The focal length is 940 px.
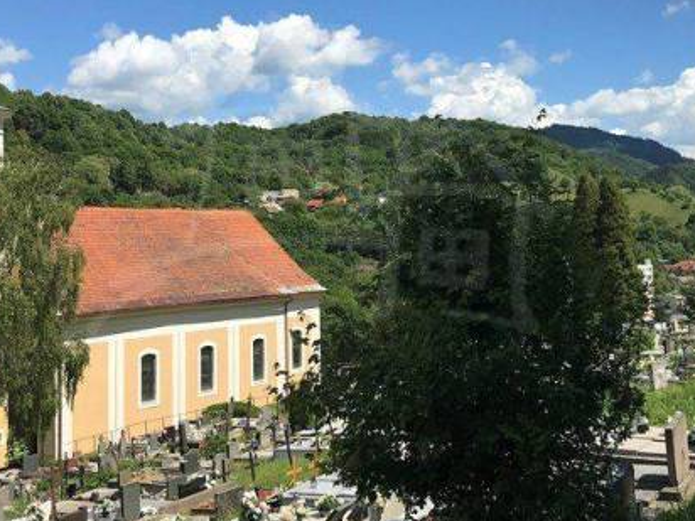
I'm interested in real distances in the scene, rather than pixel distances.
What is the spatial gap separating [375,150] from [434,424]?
11.0 feet

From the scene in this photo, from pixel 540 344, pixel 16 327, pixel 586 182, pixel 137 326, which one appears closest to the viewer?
pixel 540 344

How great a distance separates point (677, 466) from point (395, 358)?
631cm

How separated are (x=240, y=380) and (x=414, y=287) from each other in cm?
2879

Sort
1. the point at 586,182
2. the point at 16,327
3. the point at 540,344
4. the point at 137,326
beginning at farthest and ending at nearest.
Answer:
1. the point at 586,182
2. the point at 137,326
3. the point at 16,327
4. the point at 540,344

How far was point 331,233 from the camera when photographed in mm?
10106

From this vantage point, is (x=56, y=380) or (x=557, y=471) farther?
(x=56, y=380)

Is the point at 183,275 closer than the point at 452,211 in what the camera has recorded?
No

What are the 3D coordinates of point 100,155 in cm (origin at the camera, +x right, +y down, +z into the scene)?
(-1659, -703, 6211)

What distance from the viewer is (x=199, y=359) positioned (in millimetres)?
34945

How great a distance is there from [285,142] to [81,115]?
52.1 ft

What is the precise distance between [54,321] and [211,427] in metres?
7.18

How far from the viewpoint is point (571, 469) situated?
8.64m

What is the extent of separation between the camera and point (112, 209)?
34.6m

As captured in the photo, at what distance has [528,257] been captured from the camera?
28.3 feet

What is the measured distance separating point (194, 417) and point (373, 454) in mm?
26657

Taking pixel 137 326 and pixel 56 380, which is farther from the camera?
pixel 137 326

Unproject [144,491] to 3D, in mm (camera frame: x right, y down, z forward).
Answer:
(-4978, 5611, 23378)

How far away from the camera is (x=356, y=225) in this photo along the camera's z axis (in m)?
9.09

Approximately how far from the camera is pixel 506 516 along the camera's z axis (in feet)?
28.5

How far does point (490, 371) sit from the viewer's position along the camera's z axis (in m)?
8.26

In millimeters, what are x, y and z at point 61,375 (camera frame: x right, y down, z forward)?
(-8306, 3300, 27414)

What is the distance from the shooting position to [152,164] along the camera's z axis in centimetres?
6342
